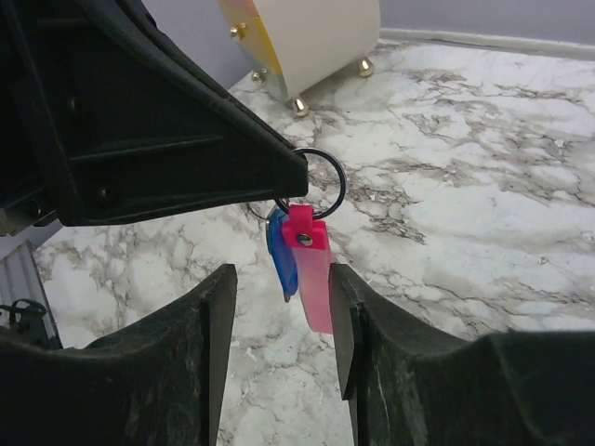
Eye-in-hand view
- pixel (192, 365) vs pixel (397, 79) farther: pixel (397, 79)
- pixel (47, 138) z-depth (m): 0.11
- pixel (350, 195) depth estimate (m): 0.45
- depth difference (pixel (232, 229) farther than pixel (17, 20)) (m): 0.40
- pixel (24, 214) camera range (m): 0.11
